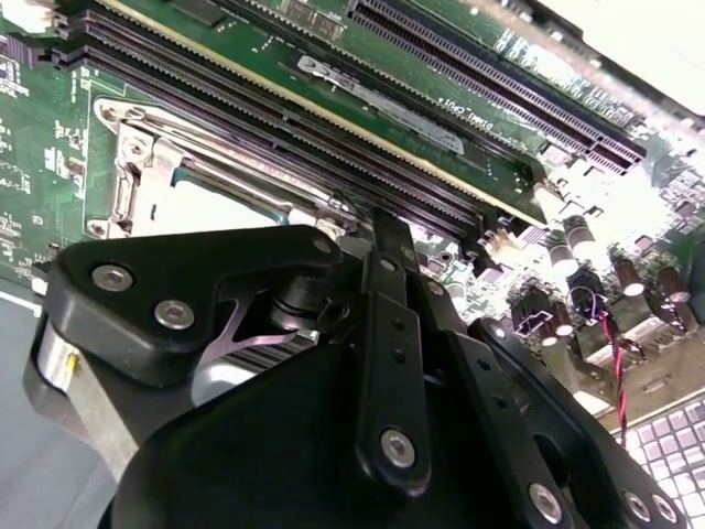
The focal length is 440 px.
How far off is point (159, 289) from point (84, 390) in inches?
0.82

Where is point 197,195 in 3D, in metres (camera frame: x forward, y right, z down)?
(0.152, -0.053, -0.023)

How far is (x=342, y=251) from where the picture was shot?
0.118 meters

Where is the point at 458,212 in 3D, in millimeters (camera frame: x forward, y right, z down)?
(145, 36, -16)

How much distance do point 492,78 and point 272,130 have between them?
0.220ft

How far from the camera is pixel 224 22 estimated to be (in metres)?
0.105

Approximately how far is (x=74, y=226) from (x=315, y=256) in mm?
129

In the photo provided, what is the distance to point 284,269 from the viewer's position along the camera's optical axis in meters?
0.102

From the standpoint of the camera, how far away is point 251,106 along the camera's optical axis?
0.132 metres

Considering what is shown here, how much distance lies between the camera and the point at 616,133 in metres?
0.117

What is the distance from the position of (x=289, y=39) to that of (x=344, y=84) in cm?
2.1

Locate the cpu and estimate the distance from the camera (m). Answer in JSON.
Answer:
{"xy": [214, 204], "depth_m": 0.153}

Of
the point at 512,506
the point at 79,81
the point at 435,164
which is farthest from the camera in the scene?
the point at 79,81

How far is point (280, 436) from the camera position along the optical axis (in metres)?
0.066

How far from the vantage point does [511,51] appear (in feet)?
0.375

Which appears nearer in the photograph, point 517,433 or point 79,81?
point 517,433

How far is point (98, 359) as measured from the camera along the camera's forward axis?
0.072m

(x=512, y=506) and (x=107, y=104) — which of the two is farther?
(x=107, y=104)
